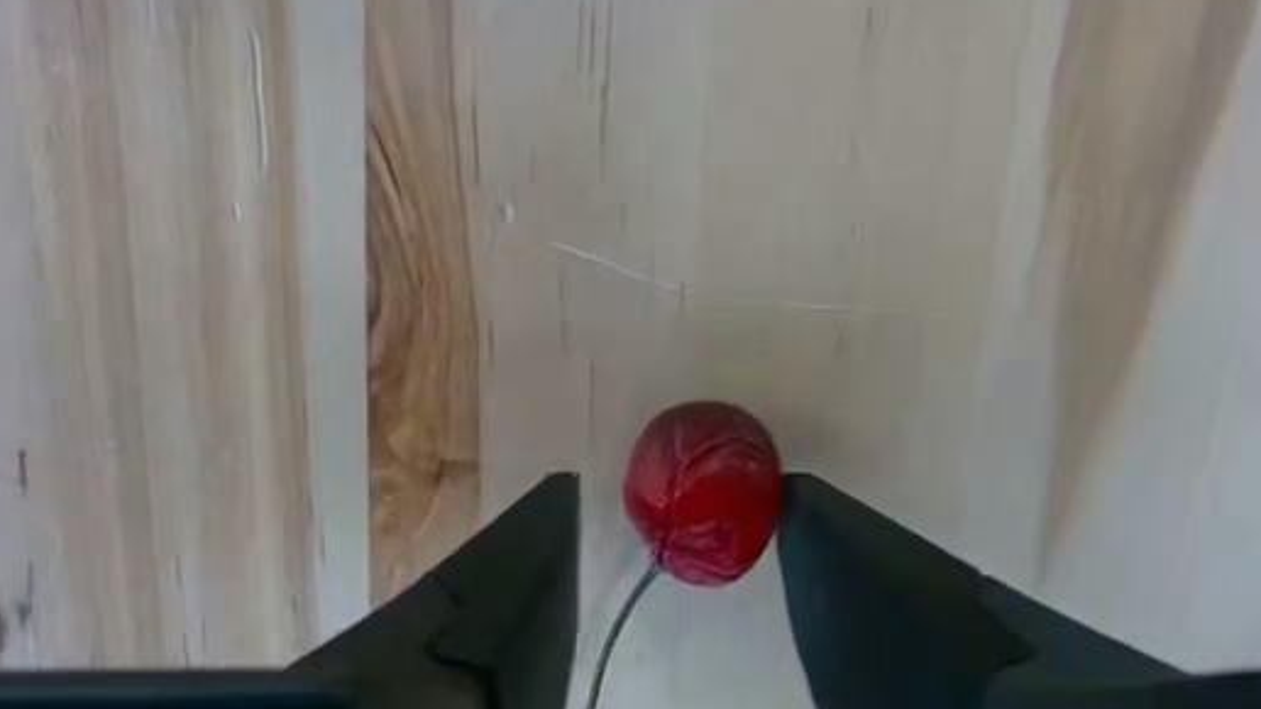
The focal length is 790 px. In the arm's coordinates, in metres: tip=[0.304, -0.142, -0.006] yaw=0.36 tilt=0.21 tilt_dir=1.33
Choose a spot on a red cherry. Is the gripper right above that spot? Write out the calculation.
Red cherry: at (705, 490)
Going straight down, the gripper lands at: (694, 513)
Error right in the image ≈ -0.001 m
Error up in the image ≈ 0.006 m
Image right, in the arm's axes = (cos(yaw), sin(yaw)) = (cos(0.36), sin(0.36)) = (0.936, 0.352)
Image up, in the arm's axes = (-sin(yaw), cos(yaw)) = (-0.352, 0.936)
Move = error right × image right + error up × image up = -0.001 × (0.936, 0.352) + 0.006 × (-0.352, 0.936) = (-0.003, 0.005) m
New position = tip + move = (0.304, -0.142) + (-0.003, 0.005) = (0.301, -0.137) m
Distance to move = √((-0.003)² + 0.005²) = 0.006 m
Lined up (within 0.02 m)? 0.006 < 0.02, so yes
